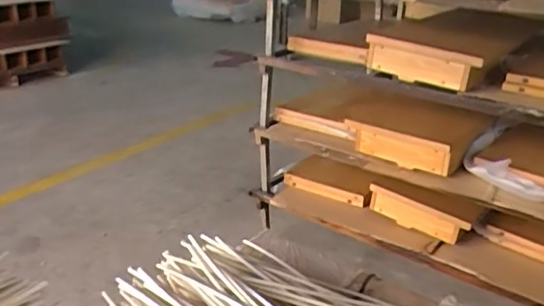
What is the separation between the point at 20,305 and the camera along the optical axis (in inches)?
30.65

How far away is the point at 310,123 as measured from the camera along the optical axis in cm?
214.0

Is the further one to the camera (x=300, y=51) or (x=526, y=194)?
(x=300, y=51)

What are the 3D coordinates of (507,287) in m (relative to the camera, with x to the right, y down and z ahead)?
(0.816, 0.466, 1.887)

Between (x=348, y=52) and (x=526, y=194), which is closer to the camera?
(x=526, y=194)

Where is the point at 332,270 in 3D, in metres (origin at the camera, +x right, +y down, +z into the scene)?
(0.122, 0.236, 1.094)

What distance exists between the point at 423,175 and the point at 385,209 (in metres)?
0.280

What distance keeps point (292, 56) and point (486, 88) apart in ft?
2.373

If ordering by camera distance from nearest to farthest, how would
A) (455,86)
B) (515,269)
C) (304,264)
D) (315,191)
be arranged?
(304,264)
(455,86)
(515,269)
(315,191)

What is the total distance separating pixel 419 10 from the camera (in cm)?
245.8

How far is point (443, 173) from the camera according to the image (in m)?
1.773

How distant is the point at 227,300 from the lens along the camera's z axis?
2.781 ft

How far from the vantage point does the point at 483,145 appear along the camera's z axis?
194.0 cm

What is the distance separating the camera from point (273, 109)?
2194mm

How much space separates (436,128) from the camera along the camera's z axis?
1.827 metres

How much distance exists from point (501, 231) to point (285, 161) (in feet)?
3.011

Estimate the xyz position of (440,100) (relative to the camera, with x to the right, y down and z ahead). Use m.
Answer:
(0.542, -0.171, 1.755)

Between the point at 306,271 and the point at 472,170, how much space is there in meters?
0.893

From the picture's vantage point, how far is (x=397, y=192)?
6.799 feet

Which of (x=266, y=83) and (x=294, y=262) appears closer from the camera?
(x=294, y=262)

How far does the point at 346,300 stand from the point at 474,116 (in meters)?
1.107

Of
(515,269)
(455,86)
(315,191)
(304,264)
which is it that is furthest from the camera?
(315,191)

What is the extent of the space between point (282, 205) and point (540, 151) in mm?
1003
